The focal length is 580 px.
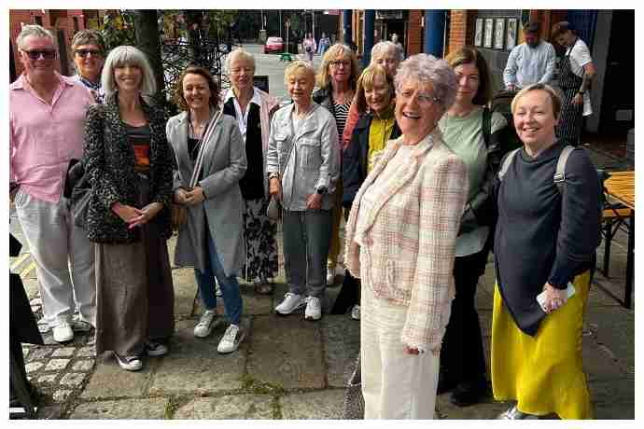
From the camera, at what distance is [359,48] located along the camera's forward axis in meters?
35.7

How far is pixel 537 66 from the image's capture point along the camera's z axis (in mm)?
8477

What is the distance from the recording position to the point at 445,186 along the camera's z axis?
216cm

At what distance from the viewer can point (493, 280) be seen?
4977 millimetres

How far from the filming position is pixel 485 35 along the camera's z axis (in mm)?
13406

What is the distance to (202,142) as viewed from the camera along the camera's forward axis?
362 cm

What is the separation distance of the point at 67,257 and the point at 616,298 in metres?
4.05

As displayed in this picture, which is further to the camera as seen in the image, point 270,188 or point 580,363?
point 270,188

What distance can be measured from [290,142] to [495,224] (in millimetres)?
1621

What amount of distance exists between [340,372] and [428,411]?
1.21 m

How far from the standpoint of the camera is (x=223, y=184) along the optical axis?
3613 millimetres

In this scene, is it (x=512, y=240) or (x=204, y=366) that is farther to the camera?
(x=204, y=366)

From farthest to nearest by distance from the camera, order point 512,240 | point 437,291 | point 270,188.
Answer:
point 270,188, point 512,240, point 437,291

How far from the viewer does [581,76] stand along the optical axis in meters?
7.98

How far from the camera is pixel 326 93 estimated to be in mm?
4461

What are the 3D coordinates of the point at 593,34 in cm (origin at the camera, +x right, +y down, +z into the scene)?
(478, -318, 1023)

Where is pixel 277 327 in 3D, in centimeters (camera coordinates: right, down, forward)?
(-32, 82, 419)

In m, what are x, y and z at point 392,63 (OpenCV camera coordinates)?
(0.49, -1.05, 4.05)

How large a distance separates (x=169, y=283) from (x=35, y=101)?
4.62 ft

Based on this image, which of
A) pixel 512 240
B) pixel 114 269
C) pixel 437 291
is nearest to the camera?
pixel 437 291

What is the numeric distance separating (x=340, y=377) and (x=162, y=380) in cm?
108

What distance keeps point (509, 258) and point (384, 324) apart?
0.72m

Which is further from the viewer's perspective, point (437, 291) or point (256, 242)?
point (256, 242)
